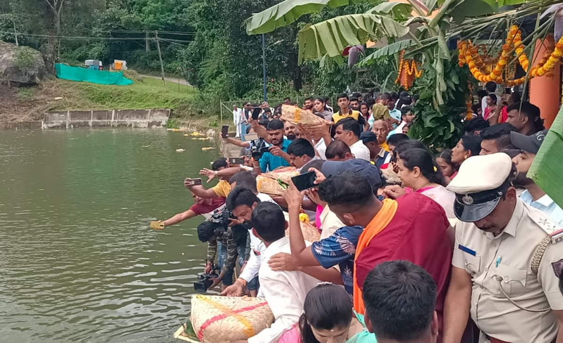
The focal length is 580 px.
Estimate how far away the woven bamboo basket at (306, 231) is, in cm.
391.0
